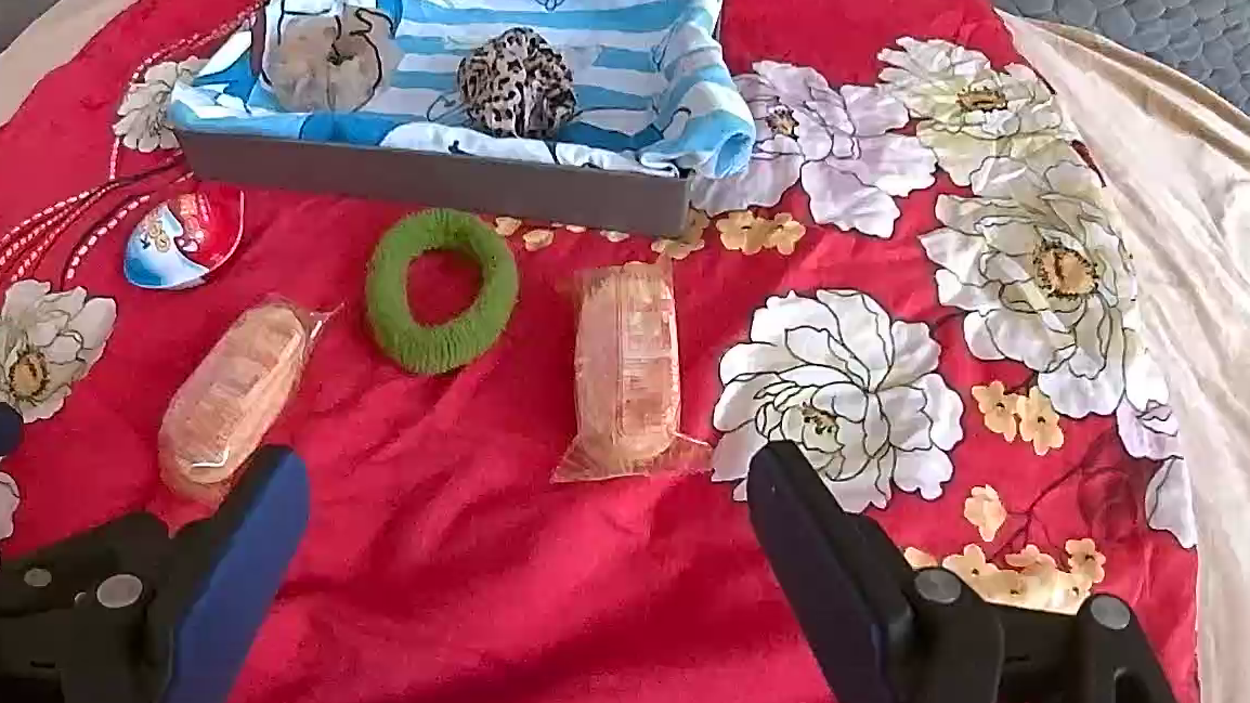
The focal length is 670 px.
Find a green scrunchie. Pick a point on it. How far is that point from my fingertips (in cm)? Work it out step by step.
Where the fingertips would meet: at (540, 455), depth ≈ 12.9 cm
Green scrunchie: at (421, 348), depth ≈ 25.9 cm
Ahead = object depth - fingertip depth = 25.9 - 12.9 = 13.0 cm
Right of the fingertips ≈ -4.6 cm
Down from the fingertips ≈ -0.6 cm
Straight-line distance = √(ahead² + right² + down²) = √(13.0² + (-4.6)² + (-0.6)²) = 13.8 cm
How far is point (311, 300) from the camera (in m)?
0.303
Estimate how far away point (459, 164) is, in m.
0.316
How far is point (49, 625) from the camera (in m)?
0.064
